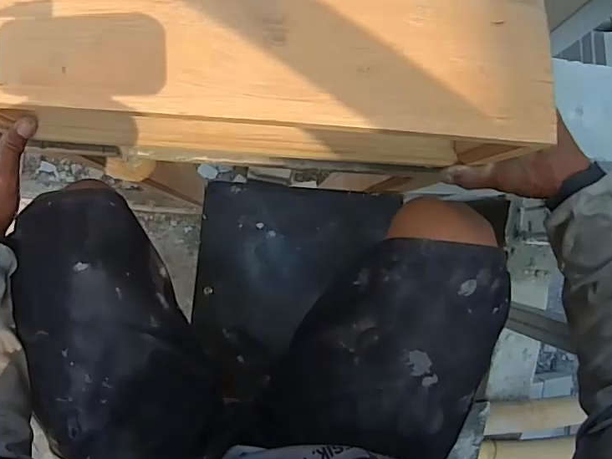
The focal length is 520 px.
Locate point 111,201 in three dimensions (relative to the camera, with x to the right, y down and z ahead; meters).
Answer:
(-0.166, -0.022, 0.421)

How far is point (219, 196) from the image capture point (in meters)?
0.77

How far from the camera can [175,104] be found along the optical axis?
11.02 inches

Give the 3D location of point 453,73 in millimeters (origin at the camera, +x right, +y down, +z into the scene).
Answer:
(92, -89, 293)

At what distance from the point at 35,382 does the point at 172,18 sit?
12.58 inches

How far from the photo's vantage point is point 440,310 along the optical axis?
38.7cm

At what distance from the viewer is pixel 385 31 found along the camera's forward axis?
291 millimetres

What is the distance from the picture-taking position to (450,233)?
1.269 ft

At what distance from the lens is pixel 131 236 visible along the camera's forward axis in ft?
1.41

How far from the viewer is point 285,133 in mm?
415

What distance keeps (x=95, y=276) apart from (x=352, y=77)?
25.4cm

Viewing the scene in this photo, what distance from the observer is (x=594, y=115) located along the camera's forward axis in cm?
46.1

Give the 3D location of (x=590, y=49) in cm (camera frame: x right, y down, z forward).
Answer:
(144.1, -78.1, 214.0)

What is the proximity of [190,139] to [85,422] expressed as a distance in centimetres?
25.2

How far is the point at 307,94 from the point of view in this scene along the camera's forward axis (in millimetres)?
286

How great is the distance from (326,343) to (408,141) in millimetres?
184
